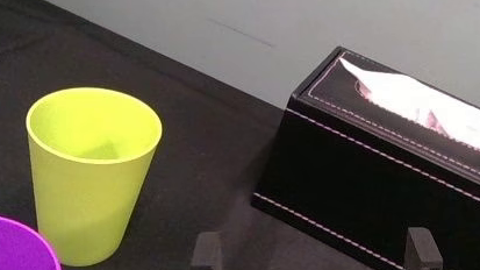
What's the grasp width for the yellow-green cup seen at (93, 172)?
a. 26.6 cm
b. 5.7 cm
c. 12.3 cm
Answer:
b. 5.7 cm
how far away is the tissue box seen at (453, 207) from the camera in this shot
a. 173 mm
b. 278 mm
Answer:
b. 278 mm
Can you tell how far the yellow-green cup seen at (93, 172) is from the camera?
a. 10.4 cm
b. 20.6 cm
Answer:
b. 20.6 cm
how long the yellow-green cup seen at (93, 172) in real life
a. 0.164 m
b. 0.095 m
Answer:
b. 0.095 m
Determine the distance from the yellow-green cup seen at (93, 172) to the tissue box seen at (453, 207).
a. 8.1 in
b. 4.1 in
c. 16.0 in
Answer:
a. 8.1 in
